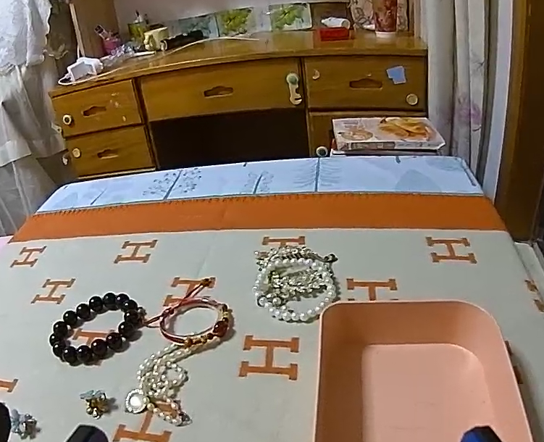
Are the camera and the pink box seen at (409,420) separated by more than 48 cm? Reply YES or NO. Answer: NO.
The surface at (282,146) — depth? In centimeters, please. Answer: 143.3 cm, roughly.
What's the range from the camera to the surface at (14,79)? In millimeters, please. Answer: The surface at (14,79) sits about 1305 mm away.
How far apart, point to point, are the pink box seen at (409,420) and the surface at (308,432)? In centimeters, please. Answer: Estimated: 6.9 cm.
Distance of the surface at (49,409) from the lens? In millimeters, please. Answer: 312 mm, roughly.
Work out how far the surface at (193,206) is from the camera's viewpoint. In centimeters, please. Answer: Maybe 57.1 cm.
